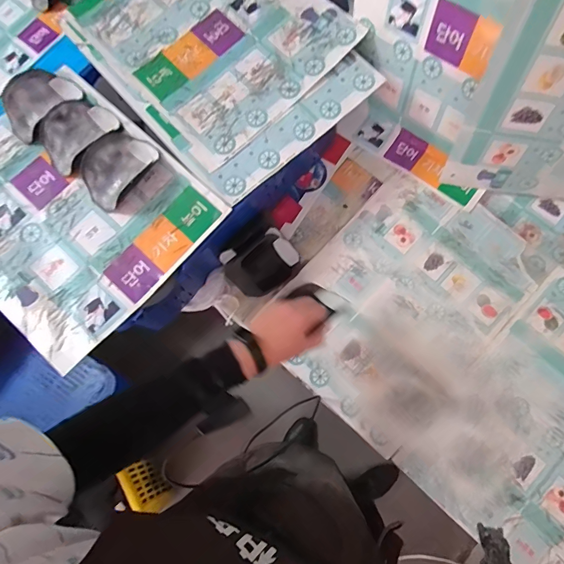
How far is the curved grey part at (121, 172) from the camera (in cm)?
69.4
